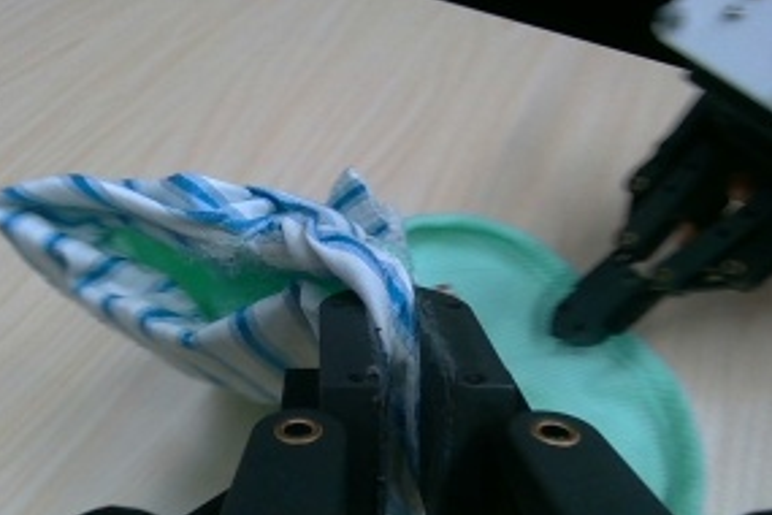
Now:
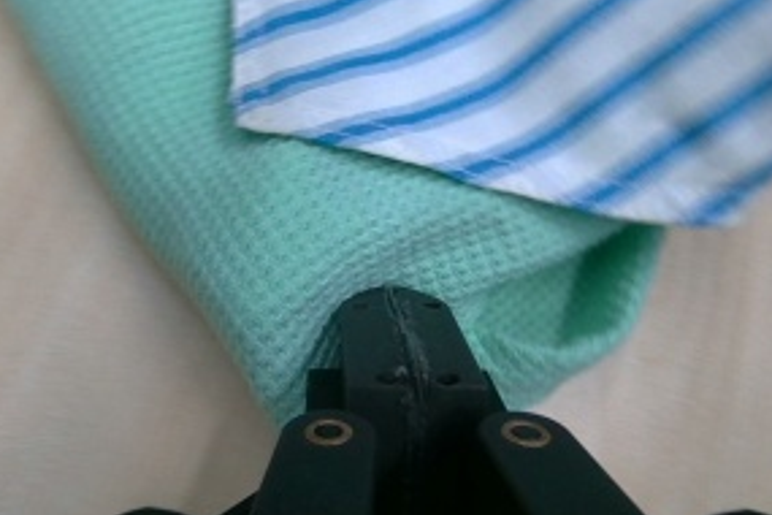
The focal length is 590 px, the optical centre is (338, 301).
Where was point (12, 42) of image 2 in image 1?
hidden
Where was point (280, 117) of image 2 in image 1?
hidden
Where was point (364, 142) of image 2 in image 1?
hidden
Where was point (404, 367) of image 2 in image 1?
on the gripper
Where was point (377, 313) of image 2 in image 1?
on the gripper
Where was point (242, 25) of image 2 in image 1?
hidden
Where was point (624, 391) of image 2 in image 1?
out of view
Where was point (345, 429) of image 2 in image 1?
on the gripper
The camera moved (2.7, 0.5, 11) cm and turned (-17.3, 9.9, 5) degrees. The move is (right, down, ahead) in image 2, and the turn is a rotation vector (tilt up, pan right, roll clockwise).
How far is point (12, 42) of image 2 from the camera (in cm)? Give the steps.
Same point in image 1: hidden, so can't triangulate
Depth by eye ≈ 13.0 cm
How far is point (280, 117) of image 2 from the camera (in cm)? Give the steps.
Same point in image 1: hidden, so can't triangulate
Depth by eye ≈ 10.9 cm
